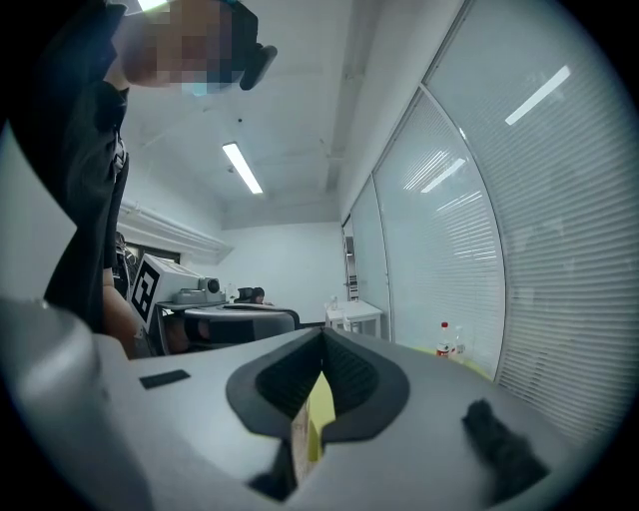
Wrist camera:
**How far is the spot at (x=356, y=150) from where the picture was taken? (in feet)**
6.6 ft

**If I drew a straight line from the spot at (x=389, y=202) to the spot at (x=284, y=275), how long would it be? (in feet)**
9.2 ft

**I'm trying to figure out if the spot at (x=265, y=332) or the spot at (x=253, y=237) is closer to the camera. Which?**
the spot at (x=265, y=332)

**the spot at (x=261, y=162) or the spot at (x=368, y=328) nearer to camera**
the spot at (x=368, y=328)

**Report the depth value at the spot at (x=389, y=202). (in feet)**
4.5 ft

